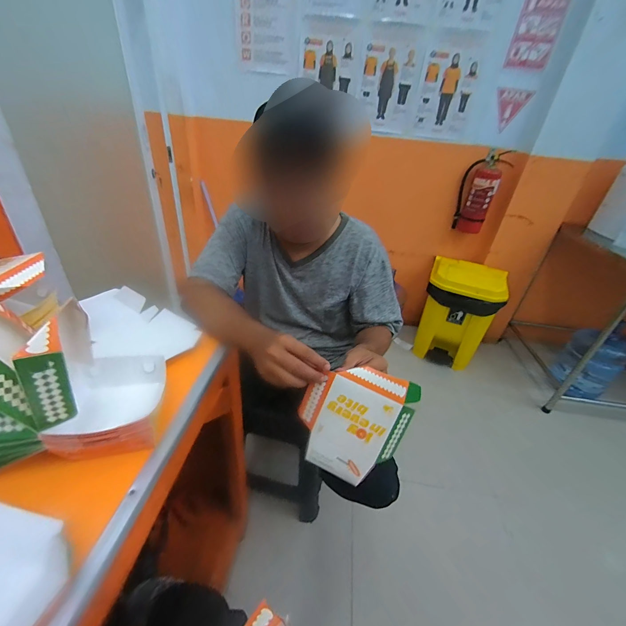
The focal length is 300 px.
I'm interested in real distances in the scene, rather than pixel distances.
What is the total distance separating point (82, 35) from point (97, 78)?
0.127m

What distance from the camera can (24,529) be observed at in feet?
0.967

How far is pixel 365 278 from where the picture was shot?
69.5 centimetres

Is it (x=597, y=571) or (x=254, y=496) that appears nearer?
(x=254, y=496)

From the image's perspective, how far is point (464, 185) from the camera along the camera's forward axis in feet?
5.105

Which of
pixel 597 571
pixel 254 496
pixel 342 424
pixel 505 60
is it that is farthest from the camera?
pixel 597 571

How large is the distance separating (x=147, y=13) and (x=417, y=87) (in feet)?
3.924

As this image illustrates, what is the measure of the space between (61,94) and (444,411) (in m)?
2.413

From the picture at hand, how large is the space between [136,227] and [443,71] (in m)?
1.633

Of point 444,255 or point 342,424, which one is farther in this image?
point 444,255

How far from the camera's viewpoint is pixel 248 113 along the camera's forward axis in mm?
1612

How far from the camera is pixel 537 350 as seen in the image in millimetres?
1719

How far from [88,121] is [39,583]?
5.144 ft

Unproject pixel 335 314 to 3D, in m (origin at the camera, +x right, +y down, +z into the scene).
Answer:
(0.056, 0.005, 0.745)

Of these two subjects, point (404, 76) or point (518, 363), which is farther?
point (518, 363)

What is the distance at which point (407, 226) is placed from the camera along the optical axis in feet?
6.392

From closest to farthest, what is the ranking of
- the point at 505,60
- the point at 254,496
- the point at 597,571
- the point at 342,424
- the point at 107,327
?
the point at 342,424
the point at 107,327
the point at 254,496
the point at 505,60
the point at 597,571

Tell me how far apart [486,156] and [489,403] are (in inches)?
51.89

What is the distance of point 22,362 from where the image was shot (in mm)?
272

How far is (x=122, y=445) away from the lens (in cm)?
35.9

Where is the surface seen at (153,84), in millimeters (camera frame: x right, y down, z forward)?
(-731, -1047, 1369)

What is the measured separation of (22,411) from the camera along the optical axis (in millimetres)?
306

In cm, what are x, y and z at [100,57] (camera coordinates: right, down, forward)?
(-82.2, -98.9, 115.6)
